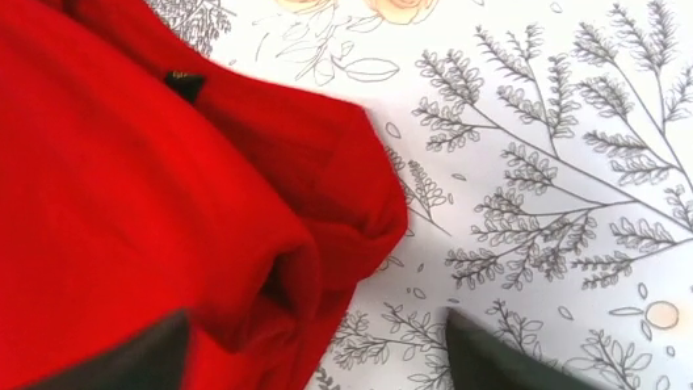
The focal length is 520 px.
In this image, the table cover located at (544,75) sits on the gripper's right.
To be in line with the red t-shirt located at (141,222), the fingertips should slide 5.8 cm to the left.
The forward distance from the fingertips along the gripper's pointing direction to the table cover is 6.9 cm.
Counting only the direction the gripper points, the red t-shirt is ahead of the jaw tips by 3.5 cm.
